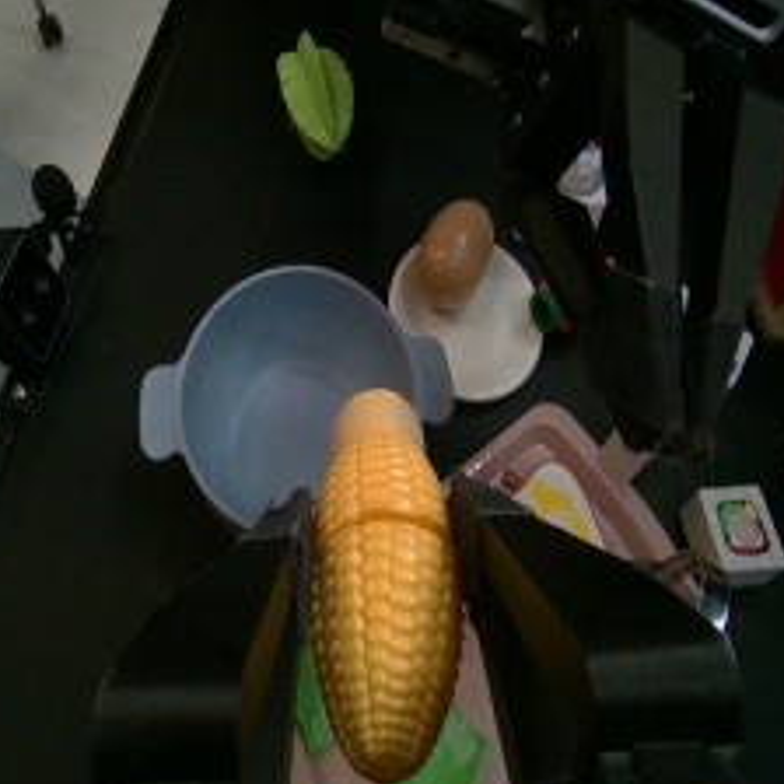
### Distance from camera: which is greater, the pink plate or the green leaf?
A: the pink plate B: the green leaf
B: the green leaf

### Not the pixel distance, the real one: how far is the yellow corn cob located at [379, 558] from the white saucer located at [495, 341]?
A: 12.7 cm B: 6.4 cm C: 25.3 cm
C: 25.3 cm

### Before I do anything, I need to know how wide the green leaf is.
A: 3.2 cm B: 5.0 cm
B: 5.0 cm

